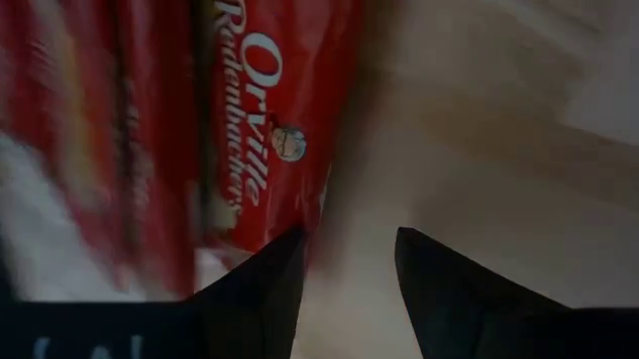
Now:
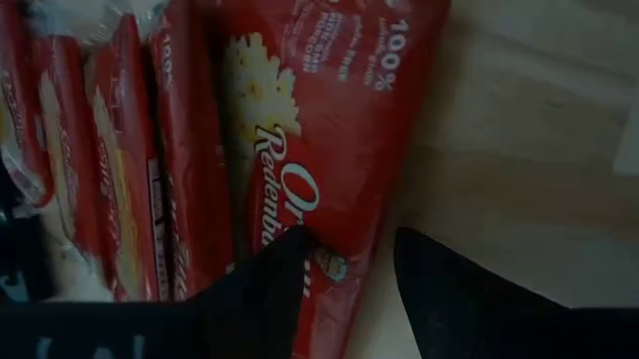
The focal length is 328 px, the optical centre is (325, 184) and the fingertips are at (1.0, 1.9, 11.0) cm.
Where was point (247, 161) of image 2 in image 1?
[206, 49]
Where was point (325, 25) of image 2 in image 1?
out of view
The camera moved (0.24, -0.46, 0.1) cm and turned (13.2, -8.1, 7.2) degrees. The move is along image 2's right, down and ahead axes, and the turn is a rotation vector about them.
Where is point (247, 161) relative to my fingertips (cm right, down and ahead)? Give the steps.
Same point in image 1: (206, 49)
Lens distortion: small, but there's too little parallax to triangulate reliably
Depth by eye ≈ 12.2 cm
Right of the camera = (x − centre x) × depth ÷ focal length = (247 − 325) × 12.2 ÷ 328 = -2.9 cm
Down from the camera = (y − centre y) × depth ÷ focal length = (161 − 184) × 12.2 ÷ 328 = -0.9 cm
Offset = (right, down, depth) − fingertips = (-2.9, -0.9, 12.2) − (1.0, 1.9, 11.0) = (-3.9, -2.8, 1.2) cm
Between the fingers? no
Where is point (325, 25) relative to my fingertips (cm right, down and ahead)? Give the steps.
Same point in image 1: out of view, so can't triangulate
Depth by eye ≈ 9.0 cm
Right of the camera = (x − centre x) × depth ÷ focal length = (325 − 325) × 9.0 ÷ 328 = 0.0 cm
Down from the camera = (y − centre y) × depth ÷ focal length = (25 − 184) × 9.0 ÷ 328 = -4.4 cm
Offset = (right, down, depth) − fingertips = (0.0, -4.4, 9.0) − (1.0, 1.9, 11.0) = (-1.0, -6.3, -2.0) cm
Between the fingers? no
